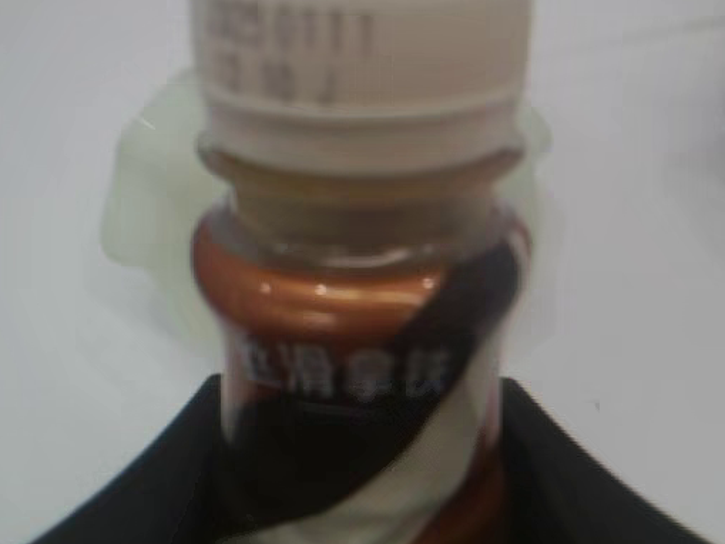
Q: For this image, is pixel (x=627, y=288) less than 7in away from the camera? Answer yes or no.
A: No
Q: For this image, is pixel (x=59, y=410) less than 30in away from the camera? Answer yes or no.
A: Yes
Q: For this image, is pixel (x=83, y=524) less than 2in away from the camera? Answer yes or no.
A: No
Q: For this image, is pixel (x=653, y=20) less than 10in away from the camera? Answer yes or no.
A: No
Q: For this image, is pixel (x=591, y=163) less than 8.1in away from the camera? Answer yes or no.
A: No
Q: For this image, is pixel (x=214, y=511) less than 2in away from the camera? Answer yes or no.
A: No
